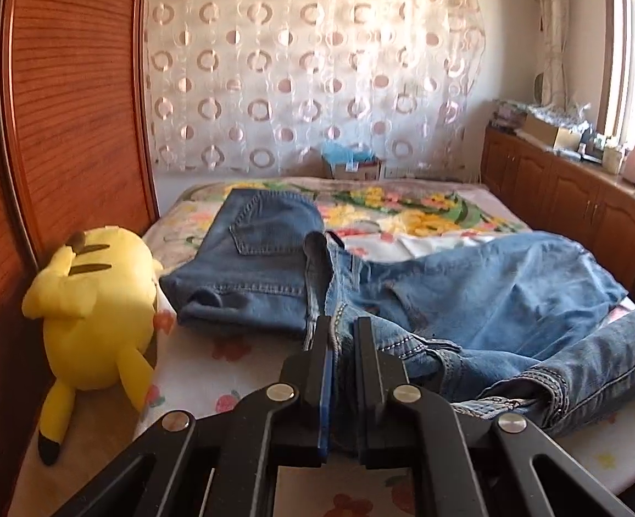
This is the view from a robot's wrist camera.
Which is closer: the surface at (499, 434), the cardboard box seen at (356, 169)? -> The surface at (499, 434).
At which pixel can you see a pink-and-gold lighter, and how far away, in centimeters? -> Not in this picture.
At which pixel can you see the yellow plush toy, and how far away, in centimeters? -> (95, 311), 44.9 centimeters
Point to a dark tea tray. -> No dark tea tray visible.
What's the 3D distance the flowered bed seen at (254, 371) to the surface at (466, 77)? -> 230.7 centimeters.
